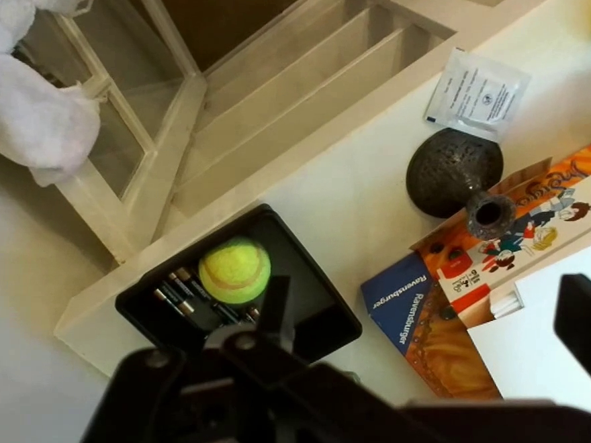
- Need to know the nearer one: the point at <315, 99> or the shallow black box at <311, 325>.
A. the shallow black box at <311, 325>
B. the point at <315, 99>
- A
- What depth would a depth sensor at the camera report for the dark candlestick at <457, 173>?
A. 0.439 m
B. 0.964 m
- A
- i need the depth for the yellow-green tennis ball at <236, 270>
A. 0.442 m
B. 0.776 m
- A
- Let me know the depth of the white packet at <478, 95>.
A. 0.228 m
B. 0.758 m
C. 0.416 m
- C
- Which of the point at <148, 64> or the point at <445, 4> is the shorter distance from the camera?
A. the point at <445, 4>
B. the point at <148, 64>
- A
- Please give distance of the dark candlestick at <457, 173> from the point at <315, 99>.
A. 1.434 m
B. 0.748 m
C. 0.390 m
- C
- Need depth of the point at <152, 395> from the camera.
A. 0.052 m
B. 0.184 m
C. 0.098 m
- C
